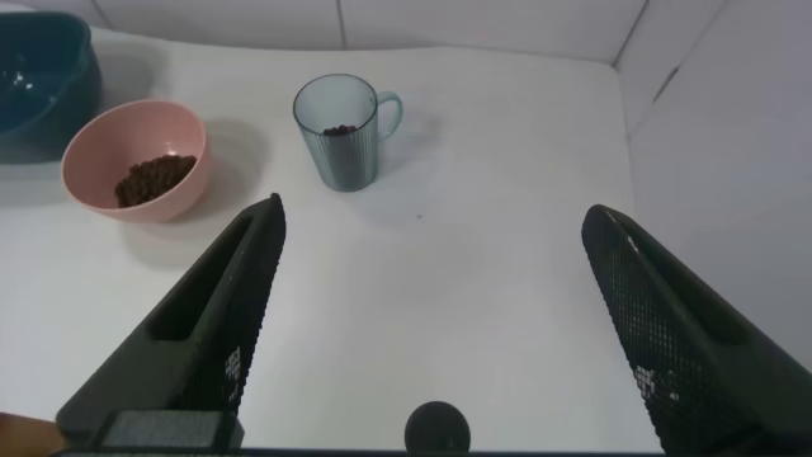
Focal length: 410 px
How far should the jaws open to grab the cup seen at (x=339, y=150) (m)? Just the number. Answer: 0.091
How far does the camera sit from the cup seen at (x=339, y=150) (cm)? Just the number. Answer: 40.2
